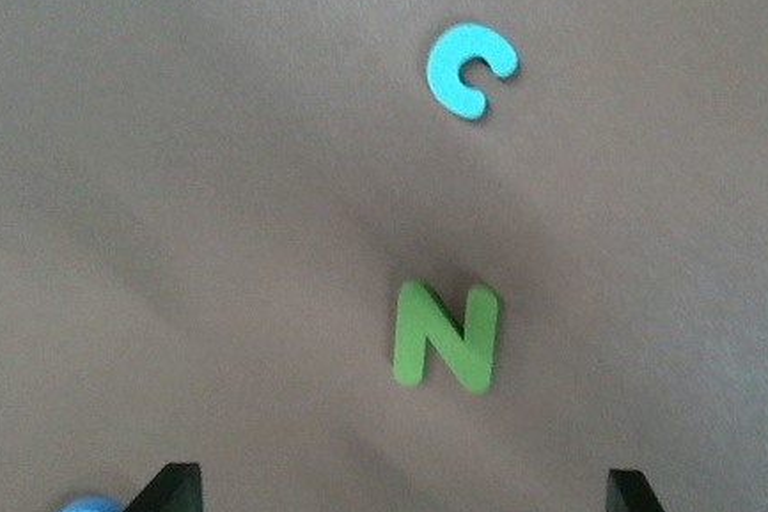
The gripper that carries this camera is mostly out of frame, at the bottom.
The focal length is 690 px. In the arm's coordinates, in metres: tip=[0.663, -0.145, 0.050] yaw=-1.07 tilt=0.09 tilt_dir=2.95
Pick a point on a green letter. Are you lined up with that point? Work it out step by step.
Green letter: at (465, 348)
Going straight down, the gripper lands at: (425, 412)
Offset right in the image ≈ 0.013 m
Offset up in the image ≈ 0.025 m
Image right, in the arm's axes = (cos(yaw), sin(yaw)) = (cos(-1.07), sin(-1.07)) = (0.480, -0.877)
Image up, in the arm's axes = (-sin(yaw), cos(yaw)) = (0.877, 0.480)
Move = offset right * image right + offset up * image up = 0.013 * (0.480, -0.877) + 0.025 * (0.877, 0.480) = (0.028, 0.001) m
Target = tip + move = (0.663, -0.145) + (0.028, 0.001) = (0.691, -0.144) m
Length of the move = sqrt(0.028^2 + 0.001^2) = 0.028 m
Lined up (within 0.02 m)? 0.028 >= 0.02, so no
